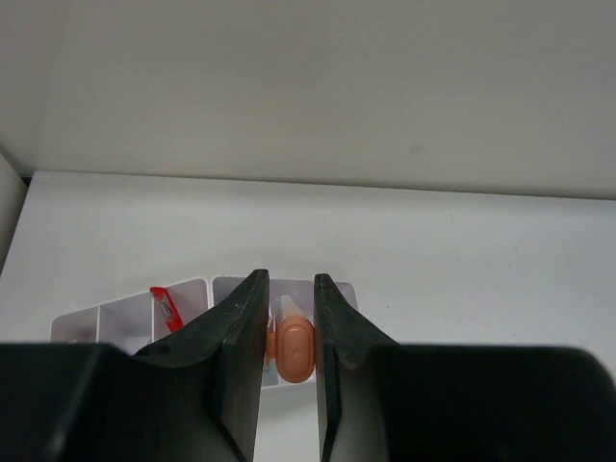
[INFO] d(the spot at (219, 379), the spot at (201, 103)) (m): 0.371
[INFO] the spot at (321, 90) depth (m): 0.385
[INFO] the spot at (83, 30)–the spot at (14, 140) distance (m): 0.192
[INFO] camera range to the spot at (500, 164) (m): 0.517
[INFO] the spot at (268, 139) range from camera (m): 0.446
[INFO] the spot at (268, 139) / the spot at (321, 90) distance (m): 0.093
